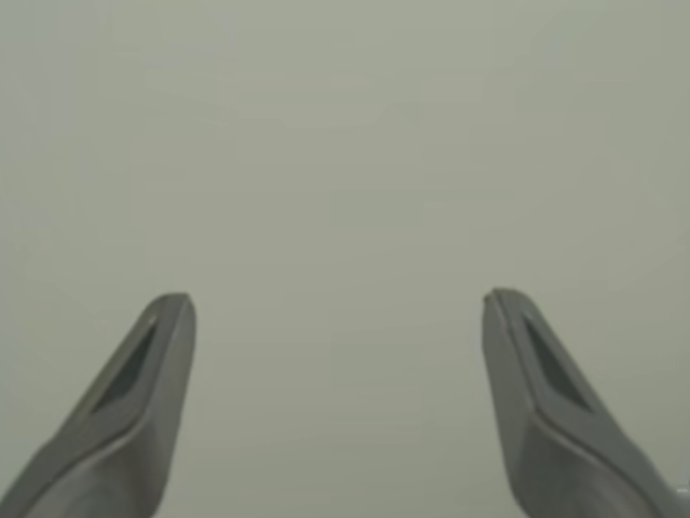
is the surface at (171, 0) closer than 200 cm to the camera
yes
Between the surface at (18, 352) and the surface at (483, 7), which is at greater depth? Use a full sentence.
Between the surface at (18, 352) and the surface at (483, 7), the object deeper in the scene is the surface at (18, 352).
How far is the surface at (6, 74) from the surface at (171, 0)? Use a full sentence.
The distance separating the surface at (6, 74) and the surface at (171, 0) is roughly 18.7 cm.
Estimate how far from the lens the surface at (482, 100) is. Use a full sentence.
The surface at (482, 100) appears at a camera distance of 64.9 cm.
